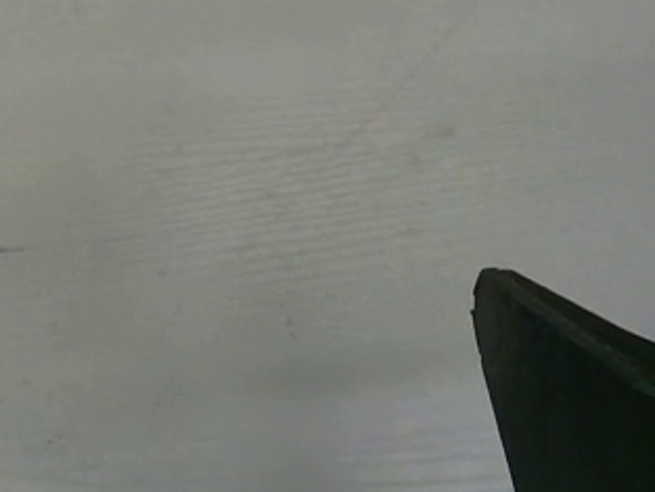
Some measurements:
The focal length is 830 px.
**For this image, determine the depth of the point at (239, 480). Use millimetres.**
262

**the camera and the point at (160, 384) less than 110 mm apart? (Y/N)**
N.

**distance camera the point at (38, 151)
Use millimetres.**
264

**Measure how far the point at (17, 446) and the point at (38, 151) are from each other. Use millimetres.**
96

